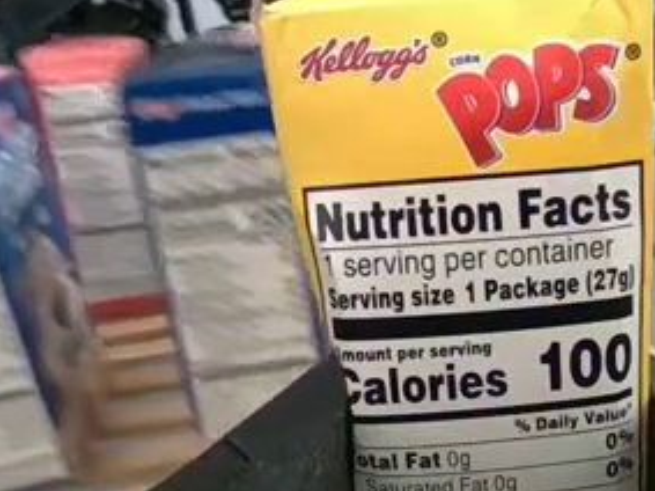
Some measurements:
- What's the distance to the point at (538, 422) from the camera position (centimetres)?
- approx. 8.3 cm
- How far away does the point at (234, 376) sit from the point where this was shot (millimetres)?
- approx. 223 mm
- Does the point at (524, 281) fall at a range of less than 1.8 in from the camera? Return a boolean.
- false
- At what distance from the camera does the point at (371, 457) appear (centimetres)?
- approx. 8.7 cm
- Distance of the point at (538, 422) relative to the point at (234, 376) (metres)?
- approx. 0.150 m
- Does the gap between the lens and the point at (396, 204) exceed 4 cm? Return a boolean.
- true
